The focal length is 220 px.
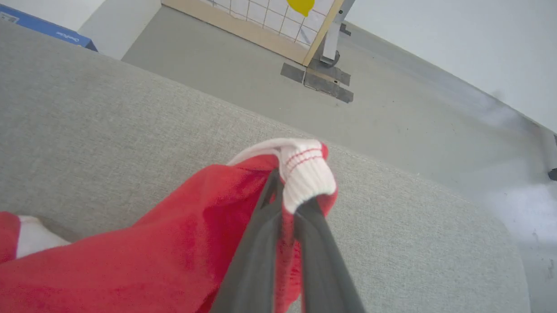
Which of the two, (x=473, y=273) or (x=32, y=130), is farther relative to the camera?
(x=473, y=273)

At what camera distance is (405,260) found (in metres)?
0.231

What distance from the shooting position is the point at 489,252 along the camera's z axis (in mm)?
269

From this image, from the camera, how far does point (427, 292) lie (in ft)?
0.747

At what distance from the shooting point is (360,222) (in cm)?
23.2

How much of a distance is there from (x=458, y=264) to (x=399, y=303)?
92mm

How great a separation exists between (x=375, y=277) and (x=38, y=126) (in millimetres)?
340

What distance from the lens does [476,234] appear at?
27.3 cm

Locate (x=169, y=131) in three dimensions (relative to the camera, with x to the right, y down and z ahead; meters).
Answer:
(-0.103, -0.024, 0.212)

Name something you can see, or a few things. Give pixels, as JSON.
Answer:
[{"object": "garment", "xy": [162, 258]}]

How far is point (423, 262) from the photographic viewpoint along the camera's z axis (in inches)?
9.30

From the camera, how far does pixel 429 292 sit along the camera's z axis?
22.8 centimetres

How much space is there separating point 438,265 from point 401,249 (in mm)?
51

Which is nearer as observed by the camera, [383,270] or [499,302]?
[383,270]

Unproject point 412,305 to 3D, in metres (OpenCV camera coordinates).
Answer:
(0.138, 0.152, 0.225)

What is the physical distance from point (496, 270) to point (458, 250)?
0.208 ft

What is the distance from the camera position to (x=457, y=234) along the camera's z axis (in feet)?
0.867

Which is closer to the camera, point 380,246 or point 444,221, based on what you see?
point 380,246
